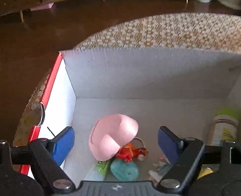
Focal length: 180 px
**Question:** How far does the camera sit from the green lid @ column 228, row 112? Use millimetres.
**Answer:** roughly 241 mm

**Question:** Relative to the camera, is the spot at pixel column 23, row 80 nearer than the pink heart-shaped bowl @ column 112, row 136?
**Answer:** no

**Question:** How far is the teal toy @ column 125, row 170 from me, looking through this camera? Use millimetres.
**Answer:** roughly 227 mm

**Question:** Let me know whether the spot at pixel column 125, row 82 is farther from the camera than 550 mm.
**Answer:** no

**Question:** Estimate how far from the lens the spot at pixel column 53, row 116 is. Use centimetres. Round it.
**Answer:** roughly 22 cm

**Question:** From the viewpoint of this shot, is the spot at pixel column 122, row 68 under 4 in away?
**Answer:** no

